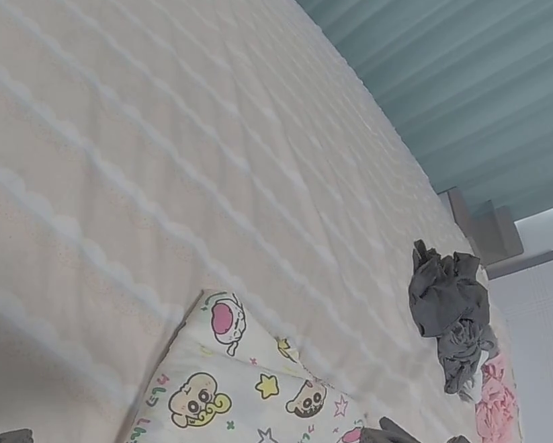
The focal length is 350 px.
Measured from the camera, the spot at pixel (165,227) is 12.4 in away.
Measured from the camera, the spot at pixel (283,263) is 17.2 in away.
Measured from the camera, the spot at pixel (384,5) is 50.6 in away.
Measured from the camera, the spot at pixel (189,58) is 18.4 in away.
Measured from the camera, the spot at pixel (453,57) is 54.5 in away.
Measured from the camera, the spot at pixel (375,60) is 57.2 in away.
